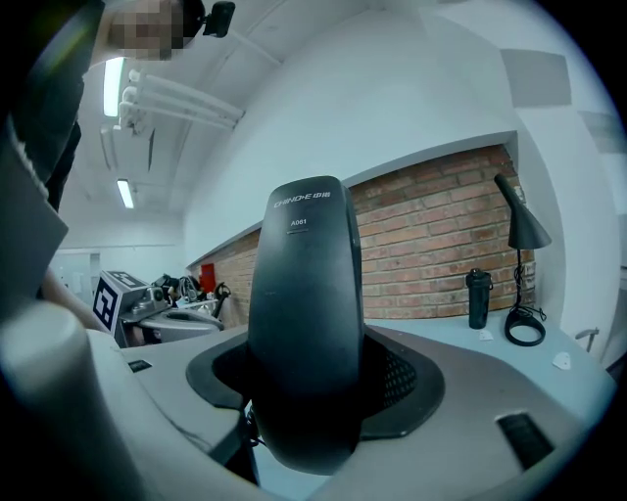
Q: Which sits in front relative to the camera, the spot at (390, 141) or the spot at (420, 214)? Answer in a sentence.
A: The spot at (390, 141) sits closer.
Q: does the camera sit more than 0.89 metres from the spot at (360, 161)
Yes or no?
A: No.
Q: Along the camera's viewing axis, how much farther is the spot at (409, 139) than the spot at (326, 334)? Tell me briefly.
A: Roughly 0.357 metres.
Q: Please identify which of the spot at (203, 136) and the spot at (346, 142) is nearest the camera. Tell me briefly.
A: The spot at (346, 142), by the look of it.
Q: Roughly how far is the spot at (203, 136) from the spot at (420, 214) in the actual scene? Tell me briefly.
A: Looks like 2.729 metres.
